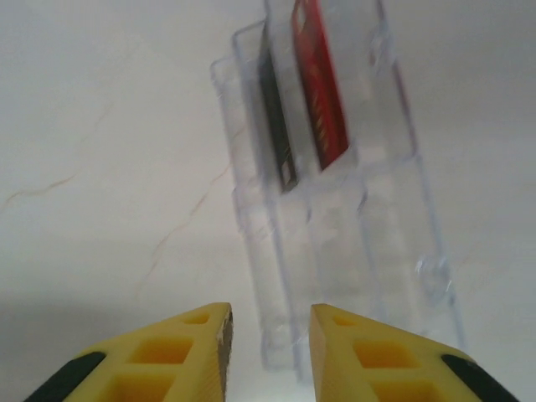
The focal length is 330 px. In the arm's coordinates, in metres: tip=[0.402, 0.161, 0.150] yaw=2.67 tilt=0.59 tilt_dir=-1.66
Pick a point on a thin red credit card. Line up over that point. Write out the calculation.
Thin red credit card: at (336, 136)
Going straight down, the gripper lands at: (318, 265)
Offset right in the picture ≈ 0.016 m
Offset up in the picture ≈ 0.065 m
Picture right, in the arm's axes = (cos(yaw), sin(yaw)) = (cos(2.67), sin(2.67)) = (-0.891, 0.454)
Picture up, in the arm's axes = (-sin(yaw), cos(yaw)) = (-0.454, -0.891)
Move = offset right × picture right + offset up × picture up = 0.016 × (-0.891, 0.454) + 0.065 × (-0.454, -0.891) = (-0.044, -0.051) m
Goal = tip + move = (0.402, 0.161) + (-0.044, -0.051) = (0.358, 0.110) m
Distance to move = √((-0.044)² + (-0.051)²) = 0.067 m
Lined up to begin with (within 0.02 m)? 0.067 ≥ 0.02, so no
